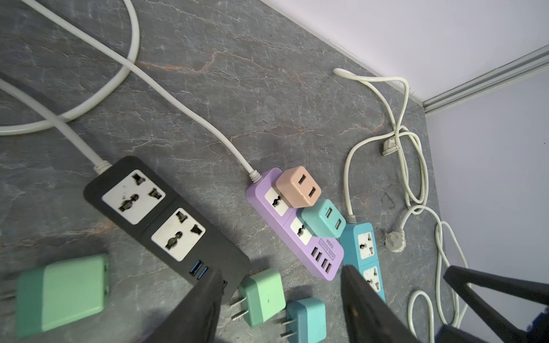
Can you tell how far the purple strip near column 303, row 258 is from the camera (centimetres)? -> 26.0 centimetres
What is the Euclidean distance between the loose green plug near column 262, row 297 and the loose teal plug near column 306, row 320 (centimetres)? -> 6.7 centimetres
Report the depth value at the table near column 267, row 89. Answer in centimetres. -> 30.7 centimetres
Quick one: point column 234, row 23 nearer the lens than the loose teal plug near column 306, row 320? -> no
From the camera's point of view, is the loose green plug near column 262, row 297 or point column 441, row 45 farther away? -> point column 441, row 45
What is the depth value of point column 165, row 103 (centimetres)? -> 22.8 centimetres
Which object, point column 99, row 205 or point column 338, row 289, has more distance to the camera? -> point column 338, row 289
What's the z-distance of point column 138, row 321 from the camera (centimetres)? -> 17.9 centimetres
